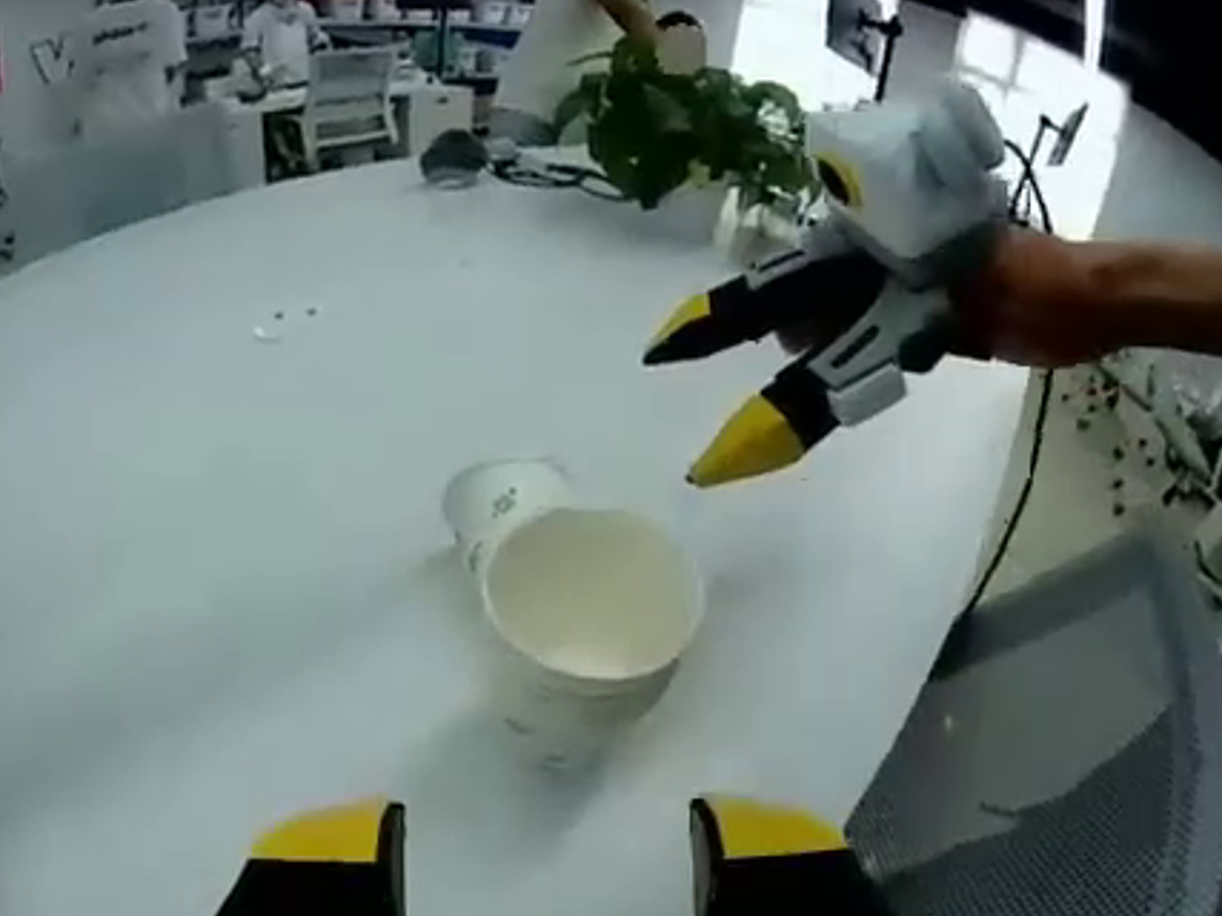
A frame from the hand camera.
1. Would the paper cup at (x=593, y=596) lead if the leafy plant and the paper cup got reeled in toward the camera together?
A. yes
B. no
A.
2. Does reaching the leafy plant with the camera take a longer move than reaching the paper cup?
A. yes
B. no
A.
